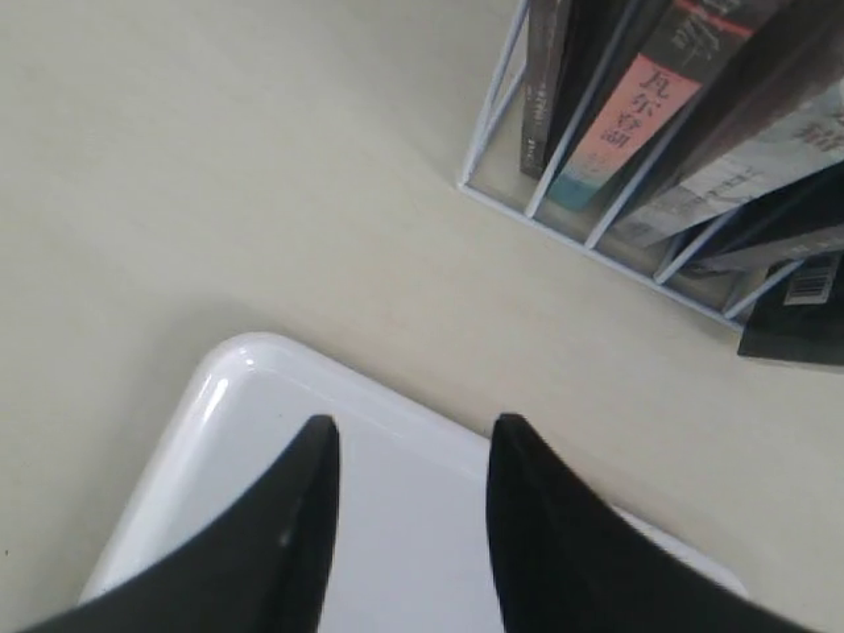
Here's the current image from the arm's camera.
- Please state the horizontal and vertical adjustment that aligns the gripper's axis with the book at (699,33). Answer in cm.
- right 6.0 centimeters and up 7.4 centimeters
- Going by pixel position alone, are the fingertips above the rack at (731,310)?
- no
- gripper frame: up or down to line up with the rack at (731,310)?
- down
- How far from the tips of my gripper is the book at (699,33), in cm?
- about 10.6 centimeters
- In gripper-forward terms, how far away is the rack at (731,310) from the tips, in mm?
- about 159 millimeters
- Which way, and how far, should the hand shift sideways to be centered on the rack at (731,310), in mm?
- right 137 millimeters
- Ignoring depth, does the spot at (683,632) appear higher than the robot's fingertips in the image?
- no
